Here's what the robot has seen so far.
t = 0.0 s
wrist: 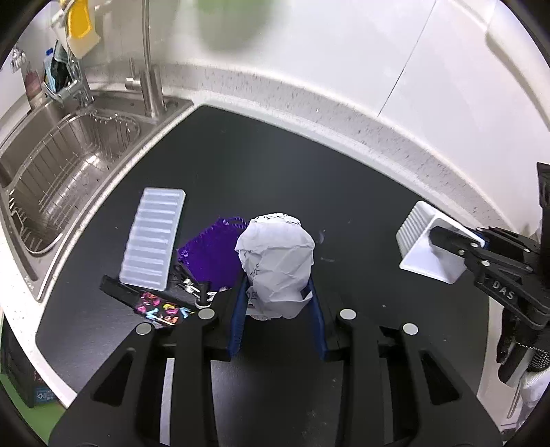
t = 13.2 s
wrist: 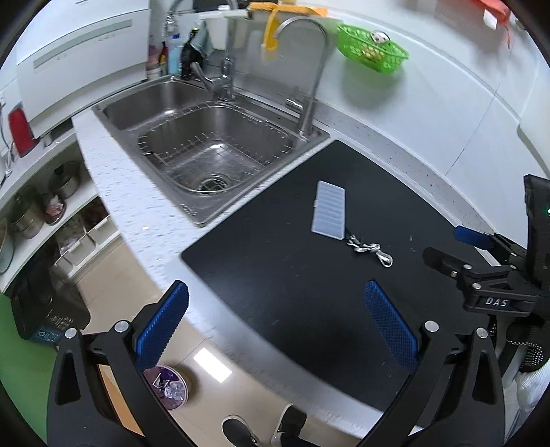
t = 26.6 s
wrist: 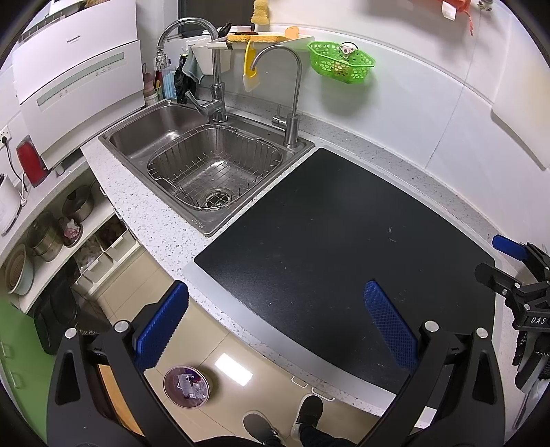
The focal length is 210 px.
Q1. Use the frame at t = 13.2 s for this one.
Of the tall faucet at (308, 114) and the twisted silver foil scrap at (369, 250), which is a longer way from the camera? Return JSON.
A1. {"result": "tall faucet"}

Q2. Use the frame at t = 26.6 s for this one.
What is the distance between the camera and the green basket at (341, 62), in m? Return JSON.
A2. {"result_m": 0.325}

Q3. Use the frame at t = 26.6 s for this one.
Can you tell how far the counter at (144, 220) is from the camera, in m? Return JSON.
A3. {"result_m": 0.369}

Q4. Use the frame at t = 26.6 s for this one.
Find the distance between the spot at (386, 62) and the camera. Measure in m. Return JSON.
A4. {"result_m": 0.338}

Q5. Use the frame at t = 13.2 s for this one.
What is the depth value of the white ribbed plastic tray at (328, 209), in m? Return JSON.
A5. {"result_m": 0.322}

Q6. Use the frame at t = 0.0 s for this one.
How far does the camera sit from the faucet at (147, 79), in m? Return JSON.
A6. {"result_m": 0.230}

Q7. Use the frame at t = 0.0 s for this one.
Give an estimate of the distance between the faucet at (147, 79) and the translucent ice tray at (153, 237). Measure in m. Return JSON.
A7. {"result_m": 0.259}

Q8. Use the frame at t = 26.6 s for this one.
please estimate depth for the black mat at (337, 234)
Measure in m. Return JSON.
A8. {"result_m": 0.381}

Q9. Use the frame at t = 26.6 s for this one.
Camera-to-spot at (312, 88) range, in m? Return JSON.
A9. {"result_m": 0.508}

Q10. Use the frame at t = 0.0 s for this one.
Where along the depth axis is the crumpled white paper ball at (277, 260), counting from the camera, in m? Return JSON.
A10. {"result_m": 0.105}

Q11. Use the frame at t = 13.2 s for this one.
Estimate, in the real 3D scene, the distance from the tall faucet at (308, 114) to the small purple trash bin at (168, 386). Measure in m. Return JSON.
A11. {"result_m": 1.136}

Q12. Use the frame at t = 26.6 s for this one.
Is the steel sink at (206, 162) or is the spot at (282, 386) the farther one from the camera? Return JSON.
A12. {"result": "spot at (282, 386)"}

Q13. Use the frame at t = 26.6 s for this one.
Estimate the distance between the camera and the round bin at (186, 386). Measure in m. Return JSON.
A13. {"result_m": 0.716}

